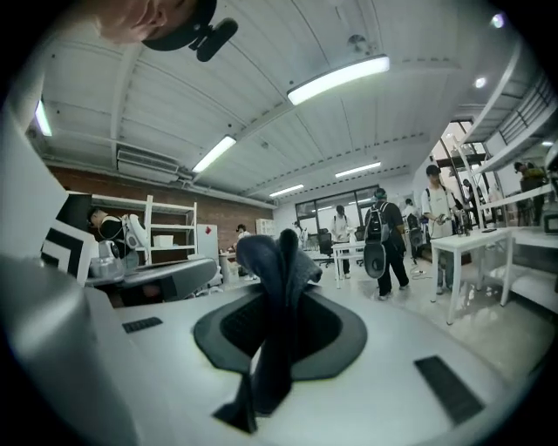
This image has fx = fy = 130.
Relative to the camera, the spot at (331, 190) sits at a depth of 4.75 m.
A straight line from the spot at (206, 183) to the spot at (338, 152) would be 3.89 m long.
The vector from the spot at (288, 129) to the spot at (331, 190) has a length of 3.22 m.
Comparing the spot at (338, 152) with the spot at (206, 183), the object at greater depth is the spot at (206, 183).
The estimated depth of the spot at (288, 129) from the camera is 2.11 m.
